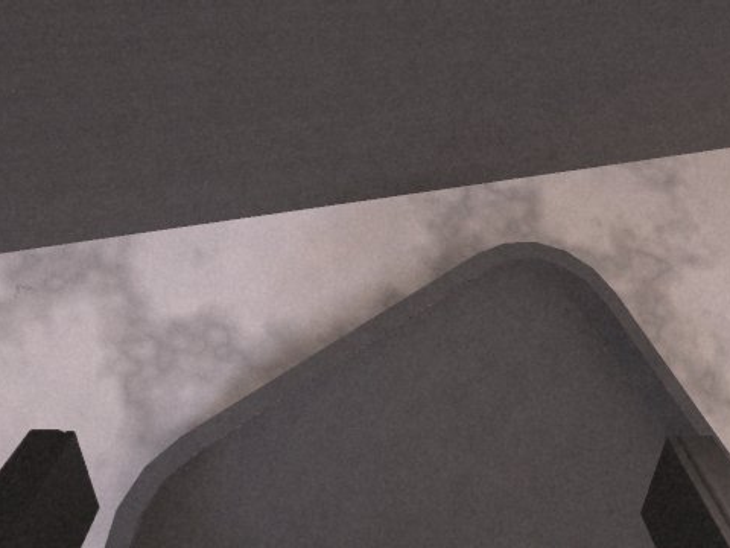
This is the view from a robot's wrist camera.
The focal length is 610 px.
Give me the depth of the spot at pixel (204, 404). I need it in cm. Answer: 16.4 centimetres
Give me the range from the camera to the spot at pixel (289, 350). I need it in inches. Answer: 6.9 inches
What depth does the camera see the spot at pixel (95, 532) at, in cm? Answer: 14.9 centimetres
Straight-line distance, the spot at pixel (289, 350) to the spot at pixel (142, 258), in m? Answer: 0.049 metres
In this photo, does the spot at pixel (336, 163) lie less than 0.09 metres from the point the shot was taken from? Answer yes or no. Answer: No
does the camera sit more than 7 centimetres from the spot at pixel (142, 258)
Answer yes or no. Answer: Yes
